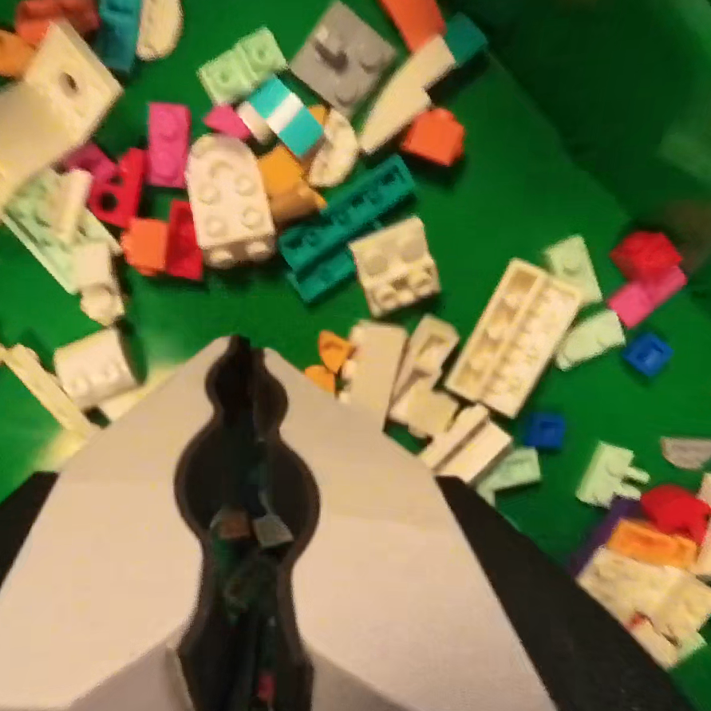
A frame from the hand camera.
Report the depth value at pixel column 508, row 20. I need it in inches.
From the viewpoint of this photo, pixel column 508, row 20 is 5.4 inches away.
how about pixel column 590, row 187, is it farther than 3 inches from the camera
Yes
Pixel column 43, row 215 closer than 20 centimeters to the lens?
Yes
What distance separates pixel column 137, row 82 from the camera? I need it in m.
Pixel column 137, row 82 has a depth from the camera of 0.137 meters.
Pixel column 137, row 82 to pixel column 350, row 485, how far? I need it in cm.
The actual distance between pixel column 137, row 82 and pixel column 350, row 485 is close to 9.9 centimeters.
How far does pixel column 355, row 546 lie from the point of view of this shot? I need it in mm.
Seen from the camera, pixel column 355, row 546 lies at a depth of 83 millimeters.
